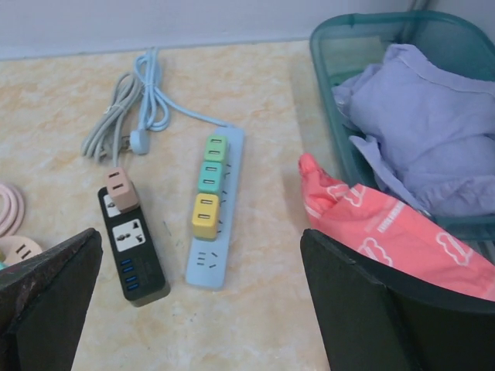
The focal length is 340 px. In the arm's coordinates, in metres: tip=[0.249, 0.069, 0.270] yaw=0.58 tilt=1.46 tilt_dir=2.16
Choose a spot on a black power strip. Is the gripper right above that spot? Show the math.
Black power strip: pixel (145, 285)
Where the gripper would land: (225, 338)
Gap right in the image ≈ -0.087 m
Gap up in the image ≈ 0.050 m
Image right, in the arm's axes = (cos(yaw), sin(yaw)) = (cos(0.58), sin(0.58)) = (0.836, 0.548)
Image up, in the arm's axes = (-sin(yaw), cos(yaw)) = (-0.548, 0.836)
Move = gap right × image right + gap up × image up = -0.087 × (0.836, 0.548) + 0.050 × (-0.548, 0.836) = (-0.100, -0.006) m
Target = tip + move = (0.249, 0.069) + (-0.100, -0.006) = (0.149, 0.063) m
Distance to move = √((-0.100)² + (-0.006)²) = 0.100 m
Lined up (within 0.02 m)? 0.100 ≥ 0.02, so no
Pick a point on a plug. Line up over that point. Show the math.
Plug: pixel (121, 191)
Where the gripper would land: (225, 338)
Gap right in the image ≈ -0.112 m
Gap up in the image ≈ 0.144 m
Image right, in the arm's axes = (cos(yaw), sin(yaw)) = (cos(0.58), sin(0.58)) = (0.836, 0.548)
Image up, in the arm's axes = (-sin(yaw), cos(yaw)) = (-0.548, 0.836)
Move = gap right × image right + gap up × image up = -0.112 × (0.836, 0.548) + 0.144 × (-0.548, 0.836) = (-0.173, 0.059) m
Target = tip + move = (0.249, 0.069) + (-0.173, 0.059) = (0.076, 0.128) m
Distance to move = √((-0.173)² + 0.059²) = 0.183 m
Already lined up (within 0.02 m)? 0.183 ≥ 0.02, so no
